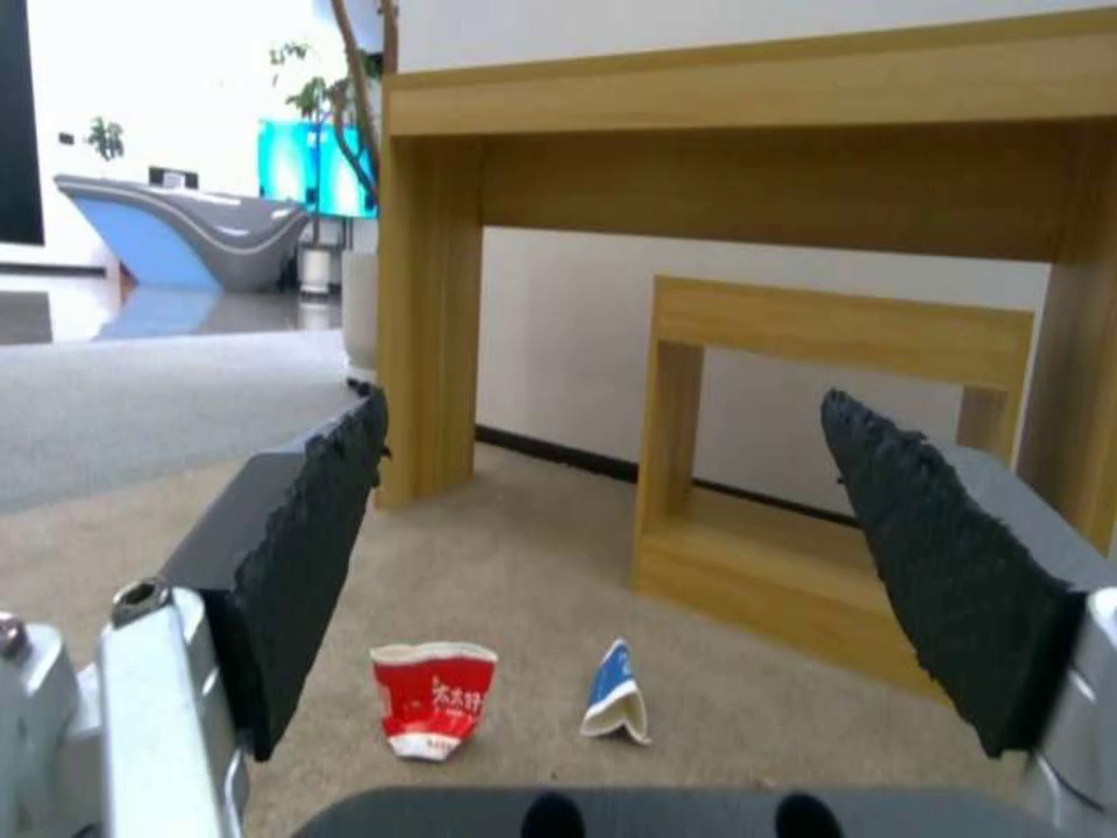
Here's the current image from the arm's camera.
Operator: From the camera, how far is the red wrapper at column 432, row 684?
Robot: approximately 72.4 centimetres
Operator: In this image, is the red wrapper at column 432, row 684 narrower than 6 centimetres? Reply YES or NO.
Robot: NO
